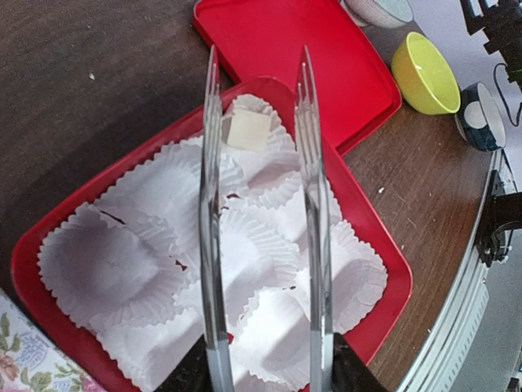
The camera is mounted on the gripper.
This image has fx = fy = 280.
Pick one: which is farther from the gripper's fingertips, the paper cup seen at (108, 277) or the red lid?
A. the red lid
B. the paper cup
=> A
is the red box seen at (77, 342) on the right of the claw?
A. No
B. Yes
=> A
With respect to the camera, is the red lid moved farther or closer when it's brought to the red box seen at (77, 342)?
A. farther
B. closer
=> B
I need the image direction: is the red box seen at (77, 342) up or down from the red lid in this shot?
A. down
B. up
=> A
